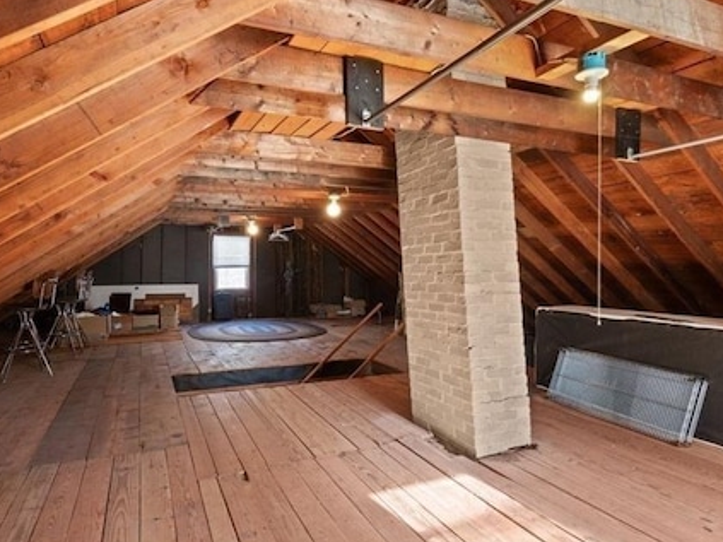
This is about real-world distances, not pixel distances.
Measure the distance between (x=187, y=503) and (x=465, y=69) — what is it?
2803mm

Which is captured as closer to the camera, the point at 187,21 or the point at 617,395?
the point at 187,21

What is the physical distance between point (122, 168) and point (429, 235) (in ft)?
7.02

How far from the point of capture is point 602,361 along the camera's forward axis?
4.09 meters

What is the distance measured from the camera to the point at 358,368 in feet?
20.4

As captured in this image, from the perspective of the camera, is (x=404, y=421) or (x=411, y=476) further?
(x=404, y=421)

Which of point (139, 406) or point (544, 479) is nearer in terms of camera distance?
point (544, 479)

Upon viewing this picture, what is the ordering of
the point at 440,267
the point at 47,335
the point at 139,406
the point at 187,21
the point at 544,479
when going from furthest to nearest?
the point at 47,335 > the point at 139,406 > the point at 440,267 > the point at 544,479 > the point at 187,21

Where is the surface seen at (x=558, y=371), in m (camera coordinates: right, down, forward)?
(1.83, 0.94, 4.43)

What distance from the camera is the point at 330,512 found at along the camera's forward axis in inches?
95.9

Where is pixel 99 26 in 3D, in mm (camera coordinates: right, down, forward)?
(-818, -767, 1505)

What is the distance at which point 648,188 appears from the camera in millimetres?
3830

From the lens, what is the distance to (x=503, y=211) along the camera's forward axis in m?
3.22

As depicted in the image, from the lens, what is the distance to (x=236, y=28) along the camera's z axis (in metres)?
2.19

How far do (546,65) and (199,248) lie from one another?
1053 cm

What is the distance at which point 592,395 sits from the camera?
4.02 metres

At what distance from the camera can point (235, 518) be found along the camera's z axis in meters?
2.39

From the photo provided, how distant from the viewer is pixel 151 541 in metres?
2.20

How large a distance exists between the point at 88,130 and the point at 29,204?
0.83 m

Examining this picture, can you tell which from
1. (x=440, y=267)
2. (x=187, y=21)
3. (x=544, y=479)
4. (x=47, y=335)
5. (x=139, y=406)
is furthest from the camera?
(x=47, y=335)

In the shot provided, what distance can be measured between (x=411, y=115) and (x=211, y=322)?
9539 mm

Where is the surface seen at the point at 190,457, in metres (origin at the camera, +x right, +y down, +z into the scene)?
(-1.12, 1.22, 3.17)

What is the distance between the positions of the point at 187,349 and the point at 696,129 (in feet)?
22.4
